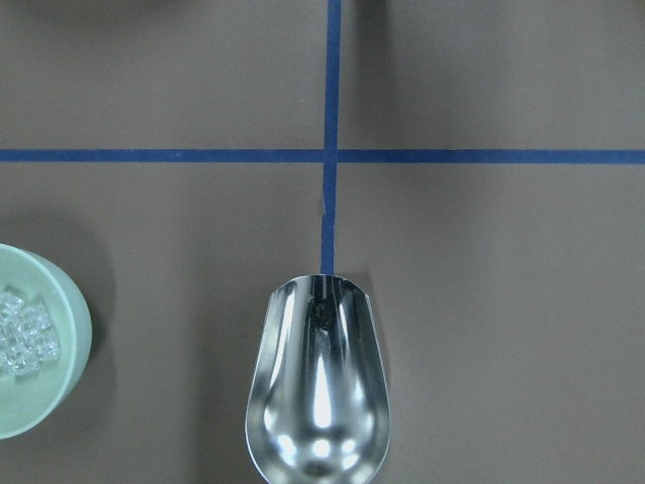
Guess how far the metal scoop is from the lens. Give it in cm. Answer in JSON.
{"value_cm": 32.4}
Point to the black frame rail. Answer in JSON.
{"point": null}
